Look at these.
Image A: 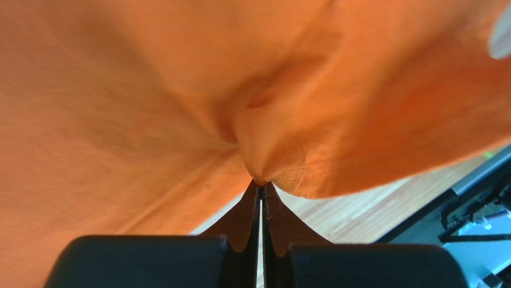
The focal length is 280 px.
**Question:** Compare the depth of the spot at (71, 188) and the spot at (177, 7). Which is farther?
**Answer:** the spot at (71, 188)

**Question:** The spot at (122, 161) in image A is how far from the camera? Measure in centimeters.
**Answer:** 13.3 cm

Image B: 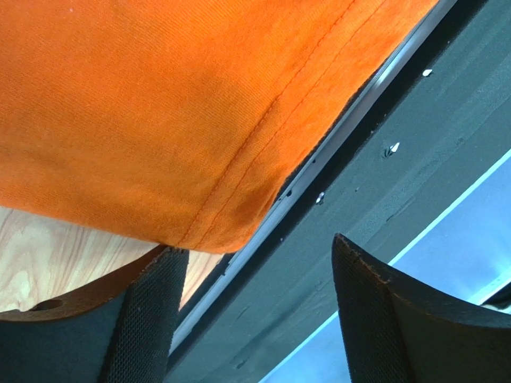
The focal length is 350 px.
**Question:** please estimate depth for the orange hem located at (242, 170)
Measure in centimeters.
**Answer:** 11.5 cm

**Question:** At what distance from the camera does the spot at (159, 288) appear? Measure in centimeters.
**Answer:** 10.7 cm

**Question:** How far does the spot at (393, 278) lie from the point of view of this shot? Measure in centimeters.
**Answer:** 9.4 cm

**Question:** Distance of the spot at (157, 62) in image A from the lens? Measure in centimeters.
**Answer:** 11.4 cm

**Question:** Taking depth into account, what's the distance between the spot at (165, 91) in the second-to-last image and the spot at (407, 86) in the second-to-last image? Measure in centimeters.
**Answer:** 14.4 cm

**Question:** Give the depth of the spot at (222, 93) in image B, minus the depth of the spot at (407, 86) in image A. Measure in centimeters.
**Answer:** -7.4 cm

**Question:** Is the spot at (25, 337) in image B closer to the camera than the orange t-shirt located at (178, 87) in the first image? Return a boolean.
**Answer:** true

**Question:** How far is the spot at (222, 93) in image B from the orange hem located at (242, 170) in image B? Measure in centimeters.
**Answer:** 2.8 cm

